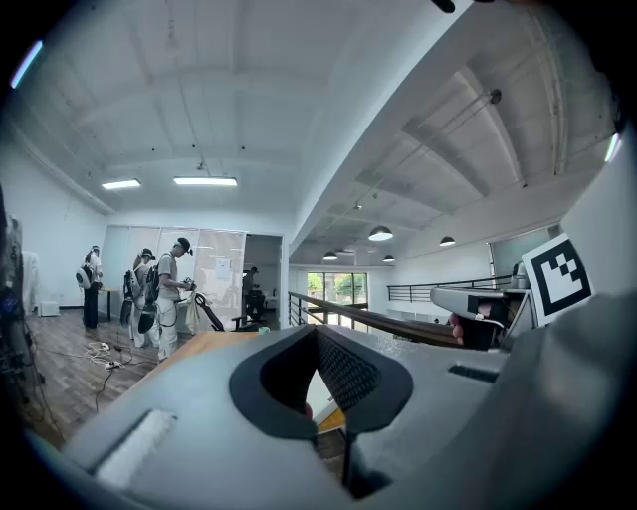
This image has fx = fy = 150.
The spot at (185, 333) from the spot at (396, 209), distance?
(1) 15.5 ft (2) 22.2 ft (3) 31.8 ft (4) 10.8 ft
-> 2
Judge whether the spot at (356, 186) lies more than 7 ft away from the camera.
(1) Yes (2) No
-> 1
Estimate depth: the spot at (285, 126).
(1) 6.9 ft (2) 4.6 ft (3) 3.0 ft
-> 1
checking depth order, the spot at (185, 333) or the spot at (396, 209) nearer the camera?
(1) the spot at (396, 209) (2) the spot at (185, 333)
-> 2
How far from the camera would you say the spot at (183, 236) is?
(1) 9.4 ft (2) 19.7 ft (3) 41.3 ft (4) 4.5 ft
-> 1
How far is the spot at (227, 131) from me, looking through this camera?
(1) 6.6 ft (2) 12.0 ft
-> 1
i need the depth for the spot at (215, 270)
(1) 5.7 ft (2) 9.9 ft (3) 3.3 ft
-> 2
